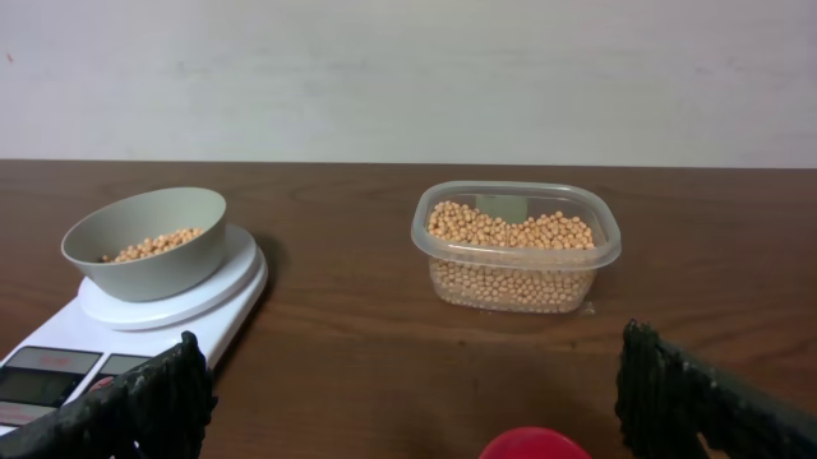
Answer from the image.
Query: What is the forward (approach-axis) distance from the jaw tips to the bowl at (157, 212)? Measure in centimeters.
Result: Around 27.5 centimeters
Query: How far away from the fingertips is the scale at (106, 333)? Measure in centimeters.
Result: Around 32.1 centimeters
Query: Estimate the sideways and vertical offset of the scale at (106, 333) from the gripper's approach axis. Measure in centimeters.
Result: Left: 23.0 centimeters and down: 13.4 centimeters
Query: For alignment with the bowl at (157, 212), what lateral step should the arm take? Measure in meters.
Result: Left: 0.228 meters
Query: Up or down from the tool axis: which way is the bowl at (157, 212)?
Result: Down
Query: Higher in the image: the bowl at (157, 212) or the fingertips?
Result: The bowl at (157, 212)
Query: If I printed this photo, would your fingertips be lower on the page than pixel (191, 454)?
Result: No
